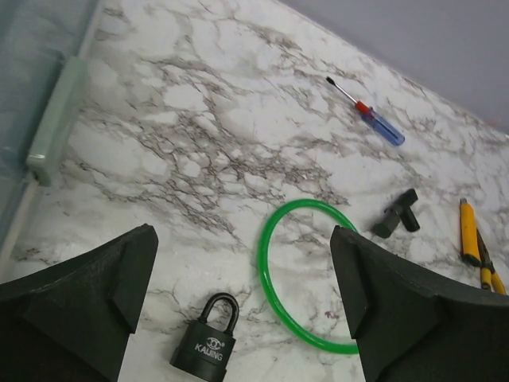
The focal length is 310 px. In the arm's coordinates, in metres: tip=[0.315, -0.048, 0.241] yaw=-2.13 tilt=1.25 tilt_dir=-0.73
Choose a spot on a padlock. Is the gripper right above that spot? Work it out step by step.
Padlock: pixel (202, 354)
Going straight down, the gripper lands at: (155, 272)
Error right in the image ~ 0.050 m
Error up in the image ~ -0.081 m
Image right, in the arm's axes = (cos(yaw), sin(yaw)) = (cos(-2.13), sin(-2.13)) = (-0.531, -0.848)
Image up, in the arm's axes = (-sin(yaw), cos(yaw)) = (0.848, -0.531)
Move = error right * image right + error up * image up = 0.050 * (-0.531, -0.848) + (-0.081) * (0.848, -0.531) = (-0.095, 0.001) m
Target = tip + move = (0.315, -0.048) + (-0.095, 0.001) = (0.220, -0.047) m
Length of the move = sqrt((-0.095)**2 + 0.001**2) = 0.095 m
Lined up (within 0.02 m)? 0.095 >= 0.02, so no
